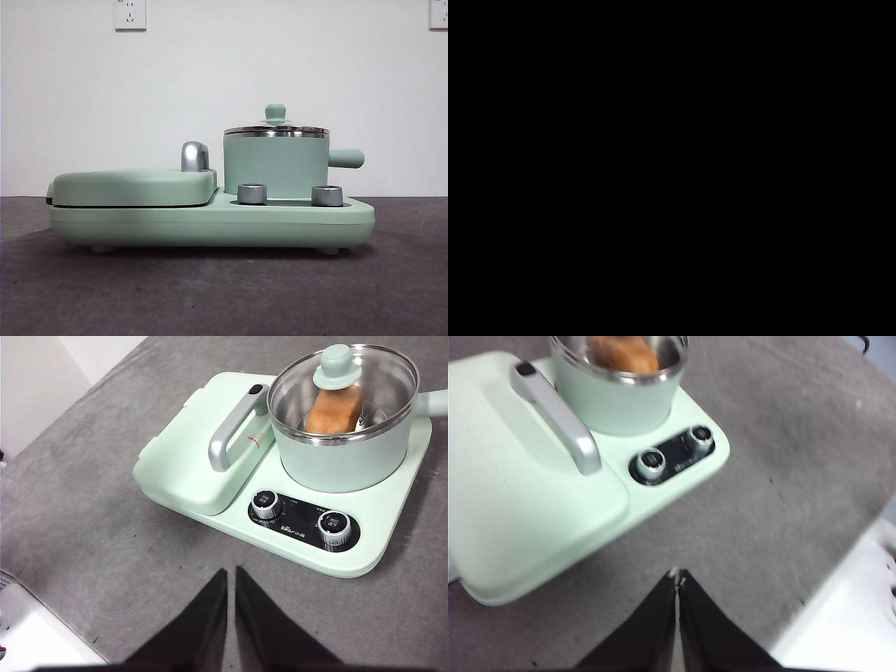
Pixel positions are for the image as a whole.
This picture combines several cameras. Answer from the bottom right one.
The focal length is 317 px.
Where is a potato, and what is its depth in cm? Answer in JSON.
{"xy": [623, 353], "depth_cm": 35.5}
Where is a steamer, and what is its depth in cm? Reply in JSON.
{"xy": [620, 396], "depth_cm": 34.2}
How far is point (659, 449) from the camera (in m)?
0.403
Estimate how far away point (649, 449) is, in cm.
37.8
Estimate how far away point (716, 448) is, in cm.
42.5
